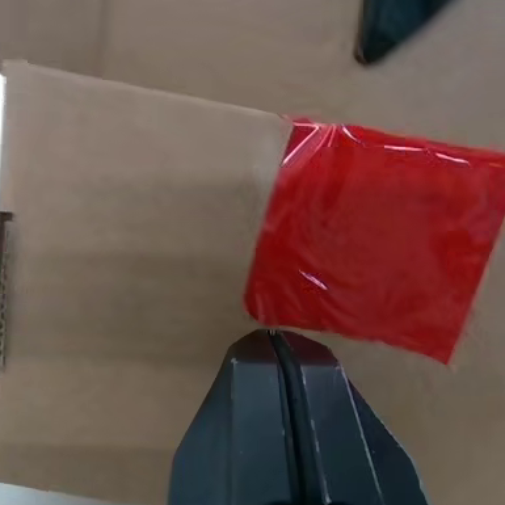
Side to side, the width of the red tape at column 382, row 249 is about 4.1 cm.
